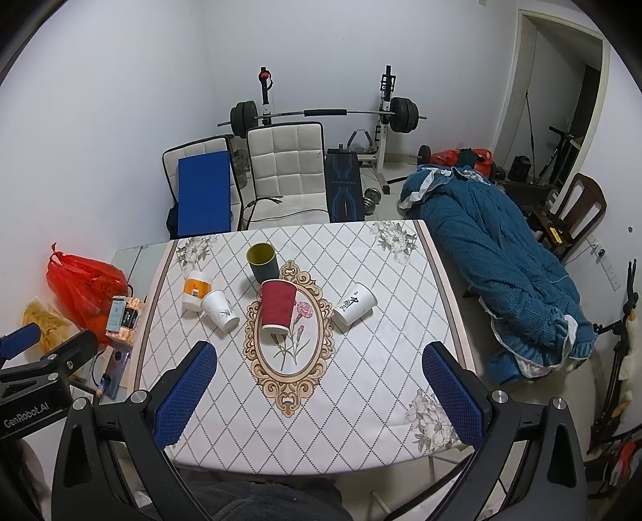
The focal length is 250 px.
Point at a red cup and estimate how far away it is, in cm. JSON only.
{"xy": [277, 293], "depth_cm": 56.6}
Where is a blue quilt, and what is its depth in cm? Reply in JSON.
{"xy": [529, 295], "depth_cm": 90.9}
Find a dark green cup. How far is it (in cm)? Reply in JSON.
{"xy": [261, 255], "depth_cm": 62.5}
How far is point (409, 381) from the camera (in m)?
0.505
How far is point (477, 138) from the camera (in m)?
2.125
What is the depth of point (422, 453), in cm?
39.9
